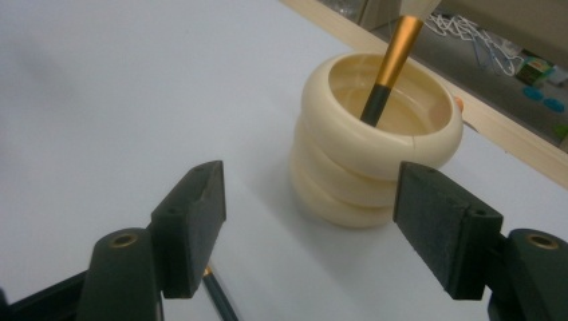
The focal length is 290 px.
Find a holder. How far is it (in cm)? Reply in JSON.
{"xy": [375, 157], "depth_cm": 16.3}
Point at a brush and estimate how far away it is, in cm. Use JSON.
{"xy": [390, 68], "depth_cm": 19.8}
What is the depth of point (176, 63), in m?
0.326
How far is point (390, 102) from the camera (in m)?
0.232
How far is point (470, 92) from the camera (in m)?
1.629
